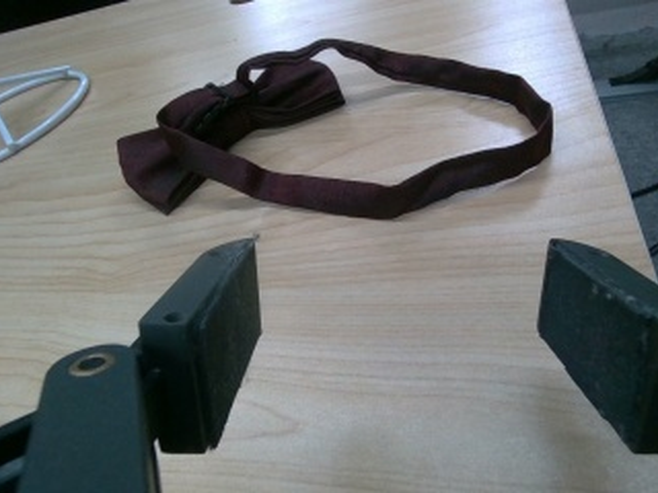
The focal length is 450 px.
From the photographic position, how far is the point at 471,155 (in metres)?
0.170

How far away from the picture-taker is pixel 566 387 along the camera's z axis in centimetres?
11.5

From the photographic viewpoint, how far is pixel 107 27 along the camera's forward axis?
19.13 inches

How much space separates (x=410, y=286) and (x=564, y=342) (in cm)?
6.9

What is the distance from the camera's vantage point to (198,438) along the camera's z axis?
0.073 metres

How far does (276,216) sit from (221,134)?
68 millimetres

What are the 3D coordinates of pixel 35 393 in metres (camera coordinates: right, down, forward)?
(-0.108, 0.055, 0.174)

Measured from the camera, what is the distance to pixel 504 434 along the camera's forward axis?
4.45 inches

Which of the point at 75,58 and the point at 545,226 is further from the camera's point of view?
the point at 75,58

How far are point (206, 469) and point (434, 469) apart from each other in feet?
0.220

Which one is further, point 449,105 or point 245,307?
point 449,105

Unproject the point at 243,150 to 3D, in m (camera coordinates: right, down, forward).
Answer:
(-0.044, -0.050, 0.240)

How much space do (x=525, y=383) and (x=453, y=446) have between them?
2.7 centimetres

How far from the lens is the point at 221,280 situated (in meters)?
0.084

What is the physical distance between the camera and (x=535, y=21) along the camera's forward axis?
23.7 cm

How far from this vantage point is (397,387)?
0.430 ft

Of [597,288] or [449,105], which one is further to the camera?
[449,105]

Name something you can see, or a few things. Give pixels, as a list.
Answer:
- bow tie (239, 114)
